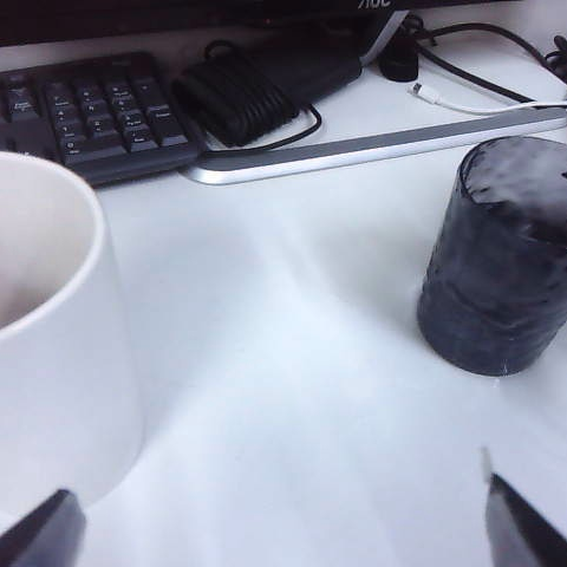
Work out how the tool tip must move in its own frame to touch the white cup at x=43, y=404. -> 7.5 cm left, 2.8 cm down, 5.6 cm forward
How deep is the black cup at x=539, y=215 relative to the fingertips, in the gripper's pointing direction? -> About 18.6 cm
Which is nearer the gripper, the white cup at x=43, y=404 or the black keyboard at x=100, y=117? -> The white cup
